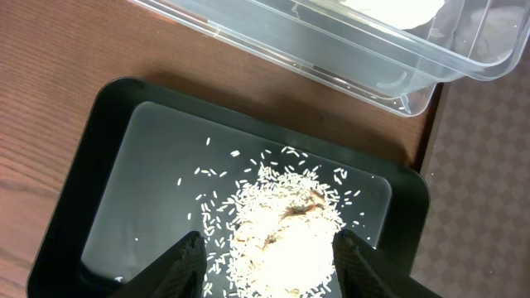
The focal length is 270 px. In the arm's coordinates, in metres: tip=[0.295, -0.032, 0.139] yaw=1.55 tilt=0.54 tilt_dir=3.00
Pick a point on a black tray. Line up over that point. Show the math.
Black tray: at (142, 149)
Spot straight below the gripper: (253, 199)
Offset right in the picture ≈ -0.099 m
Offset up in the picture ≈ 0.043 m
Picture right, in the arm's axes = (cos(yaw), sin(yaw)) = (cos(1.55), sin(1.55)) = (0.021, 1.000)
Picture up, in the arm's axes = (-sin(yaw), cos(yaw)) = (-1.000, 0.021)
Move = offset right × picture right + offset up × picture up = -0.099 × (0.021, 1.000) + 0.043 × (-1.000, 0.021) = (-0.045, -0.098) m
New position = tip + move = (0.295, -0.032) + (-0.045, -0.098) = (0.250, -0.130) m
Distance to move = √((-0.045)² + (-0.098)²) = 0.108 m
Lined up before moving (within 0.02 m)? 0.108 ≥ 0.02, so no
